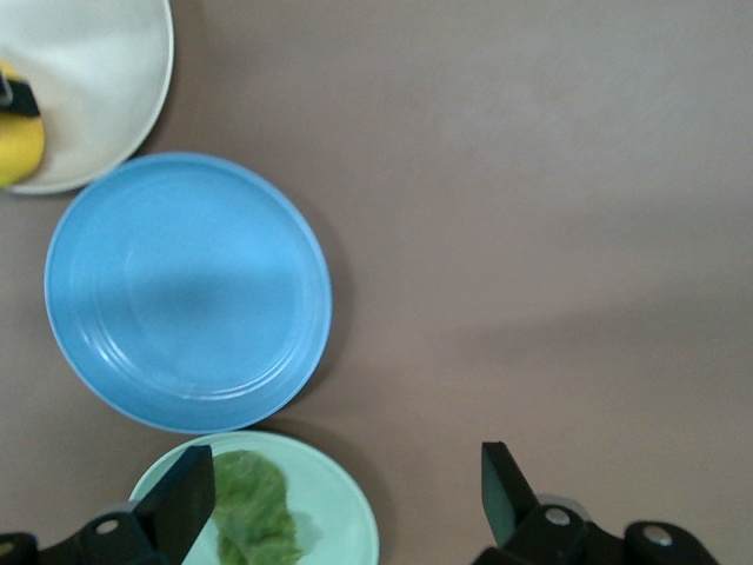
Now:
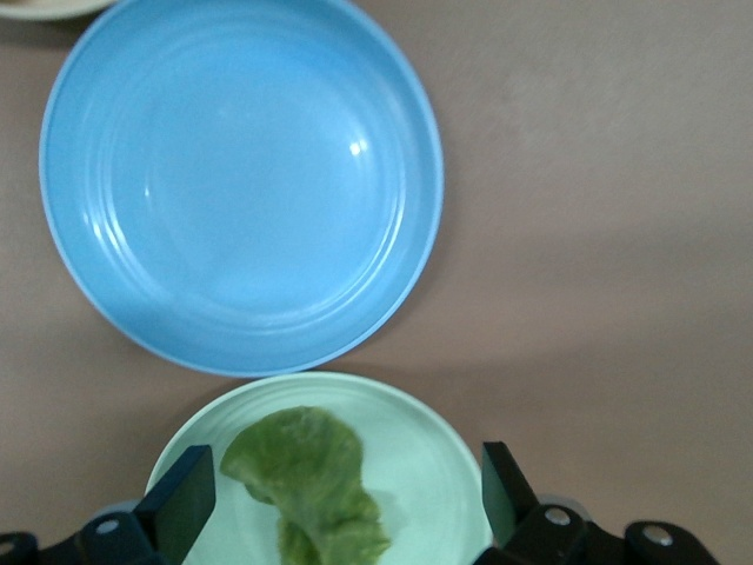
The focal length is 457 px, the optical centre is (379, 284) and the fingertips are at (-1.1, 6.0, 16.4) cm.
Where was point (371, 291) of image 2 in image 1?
[288, 369]
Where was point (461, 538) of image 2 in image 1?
[361, 550]
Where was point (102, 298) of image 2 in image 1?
[89, 374]
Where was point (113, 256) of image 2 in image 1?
[99, 344]
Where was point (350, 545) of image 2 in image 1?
[270, 554]
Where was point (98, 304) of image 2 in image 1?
[85, 379]
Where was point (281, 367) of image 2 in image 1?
[223, 426]
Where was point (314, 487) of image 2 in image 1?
[244, 512]
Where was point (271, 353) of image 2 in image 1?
[216, 415]
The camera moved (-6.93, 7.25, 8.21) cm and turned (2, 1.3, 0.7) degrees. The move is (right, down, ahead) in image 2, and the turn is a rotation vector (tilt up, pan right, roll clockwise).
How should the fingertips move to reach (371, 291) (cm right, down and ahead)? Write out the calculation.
Same point in image 1: (288, 369)
Lens distortion: small
Corrected for the turn = (288, 369) rotated by (-2, -1.3, -0.7) degrees = (278, 387)
Parallax in y = 387 − 291 = 96 px
Pixels from centre = 387 − 284 = 103 px
Depth = (focal length × move down − pixels from centre × move ahead) / parallax = (457 × 7.25 − 103 × 8.21) / 96 = (3313.25 − 845.63) / 96 = 2467.62 / 96 = 25.7 cm
Right of the camera = (x − centre x) × depth / focal length = (371 − 379) × 25.7 / 457 = -0.4 cm
Down from the camera = (y − centre y) × depth / focal length = (291 − 284) × 25.7 / 457 = 0.4 cm
Offset = (right, down, depth) − fingertips = (-0.4, 0.4, 25.7) − (-1.1, 6.0, 16.4) = (0.7, -5.6, 9.3) cm
Is that point where the fingertips would close? no
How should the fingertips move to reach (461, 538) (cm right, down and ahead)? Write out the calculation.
Same point in image 1: (361, 550)
Lens distortion: small
Corrected for the turn = (361, 550) rotated by (-2, -1.3, -0.7) degrees = (354, 572)
Parallax in x = 354 − 461 = -107 px
Pixels from centre = 354 − 379 = -25 px
Depth = (focal length × move right − pixels from centre × move ahead) / parallax = (457 × (-6.93) − (-25) × 8.21) / (-107) = (-3167.01 − (-205.25)) / (-107) = -2961.76 / (-107) = 27.7 cm
Right of the camera ≈ 5.0 cm
Down from the camera ≈ 15.6 cm
Offset = (right, down, depth) − fingertips = (5.0, 15.6, 27.7) − (-1.1, 6.0, 16.4) = (6.1, 9.6, 11.3) cm
Is that point where the fingertips would close? no
